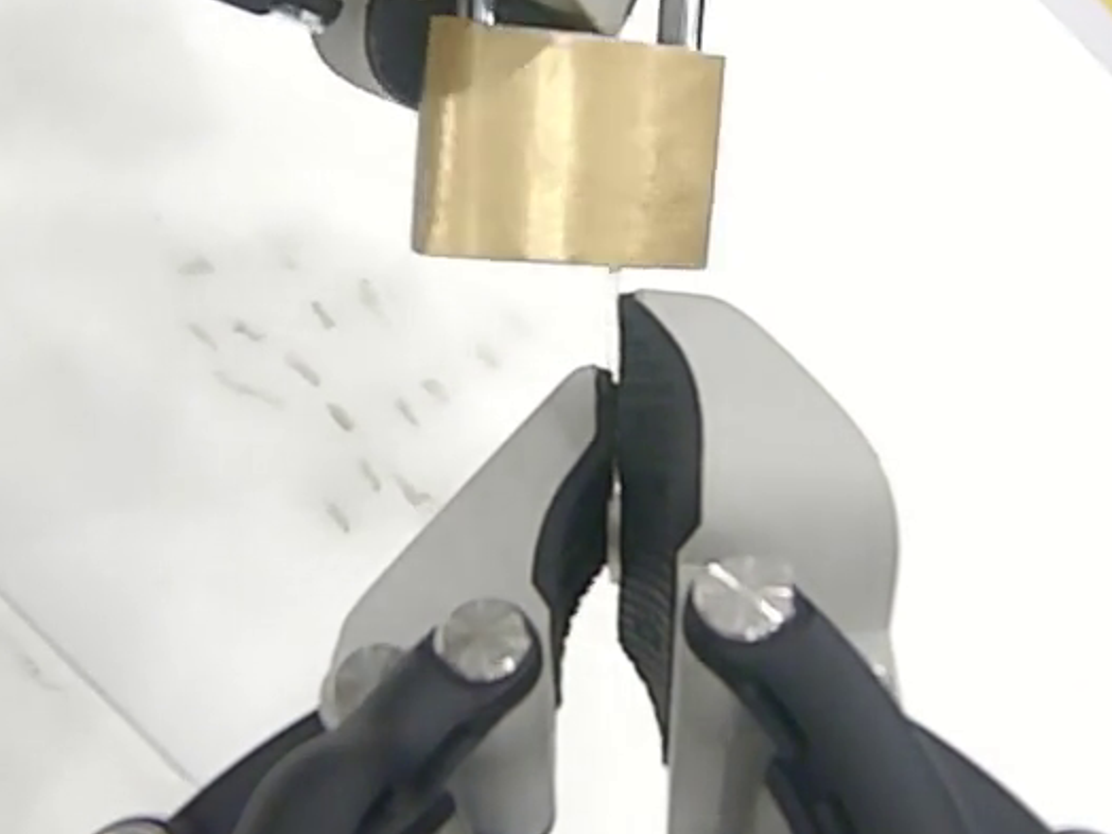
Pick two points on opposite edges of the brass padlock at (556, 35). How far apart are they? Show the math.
True size ≈ 3.7 cm
Edges: (431, 27), (696, 45)
Size in pixels = √((696 − 431)² + (45 − 27)²) = 266 px
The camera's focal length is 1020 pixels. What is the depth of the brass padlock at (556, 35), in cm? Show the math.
Distance from the camera = focal length × true size ÷ size in pixels = 1020 × 3.7 ÷ 266 = 14.2 cm
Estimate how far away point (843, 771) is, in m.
0.073
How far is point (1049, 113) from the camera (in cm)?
41.2
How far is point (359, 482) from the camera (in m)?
0.241
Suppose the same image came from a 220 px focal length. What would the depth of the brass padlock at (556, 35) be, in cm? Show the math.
Distance from the camera = focal length × true size ÷ size in pixels = 220 × 3.7 ÷ 266 = 3.1 cm
